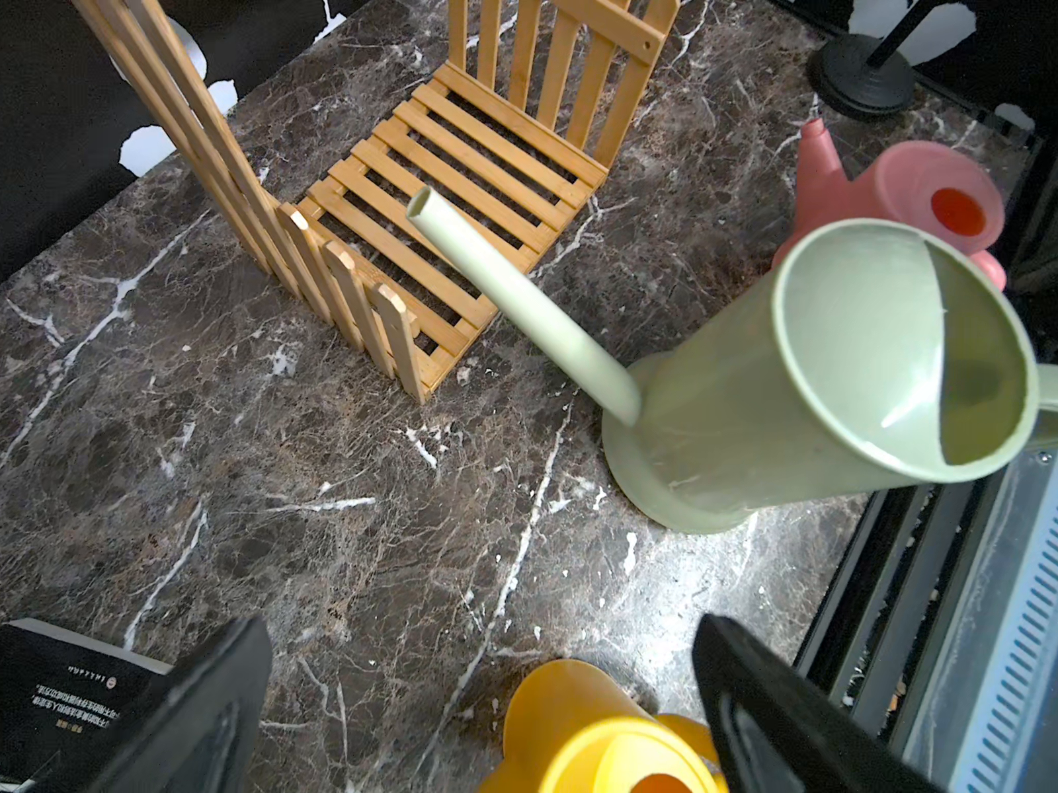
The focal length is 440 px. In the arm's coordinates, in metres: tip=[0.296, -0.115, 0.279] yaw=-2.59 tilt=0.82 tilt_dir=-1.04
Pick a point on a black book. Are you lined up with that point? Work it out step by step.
Black book: at (55, 684)
Where the gripper would land if lowered vertically: (473, 581)
Gap right in the image ≈ -0.283 m
Gap up in the image ≈ -0.059 m
Image right, in the arm's axes = (cos(yaw), sin(yaw)) = (cos(-2.59), sin(-2.59)) = (-0.852, -0.524)
Image up, in the arm's axes = (-sin(yaw), cos(yaw)) = (0.524, -0.852)
Move = gap right × image right + gap up × image up = -0.283 × (-0.852, -0.524) + (-0.059) × (0.524, -0.852) = (0.210, 0.199) m
Target = tip + move = (0.296, -0.115) + (0.210, 0.199) = (0.506, 0.084) m
Length of the move = √(0.210² + 0.199²) = 0.289 m
Lined up (within 0.02 m)? 0.289 ≥ 0.02, so no
